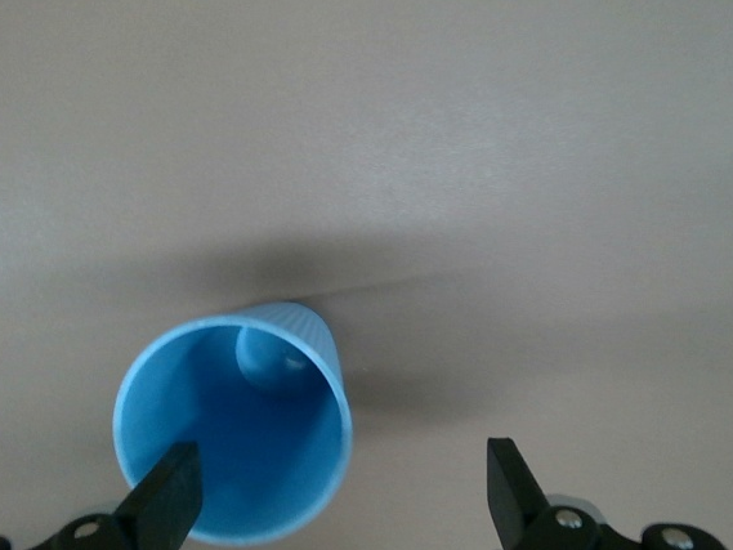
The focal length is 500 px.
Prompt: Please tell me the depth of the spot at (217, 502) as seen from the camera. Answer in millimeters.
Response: 194 millimeters

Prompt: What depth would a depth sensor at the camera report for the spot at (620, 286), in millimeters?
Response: 273 millimeters

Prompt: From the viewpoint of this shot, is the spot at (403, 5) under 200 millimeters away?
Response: no

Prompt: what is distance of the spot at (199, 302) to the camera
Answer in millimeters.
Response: 279 millimeters

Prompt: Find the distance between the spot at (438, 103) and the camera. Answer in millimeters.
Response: 263 millimeters

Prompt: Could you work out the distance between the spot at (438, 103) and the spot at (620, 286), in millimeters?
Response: 142 millimeters

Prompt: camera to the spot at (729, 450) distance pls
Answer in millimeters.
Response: 283 millimeters

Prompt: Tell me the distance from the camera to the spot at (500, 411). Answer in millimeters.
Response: 283 millimeters

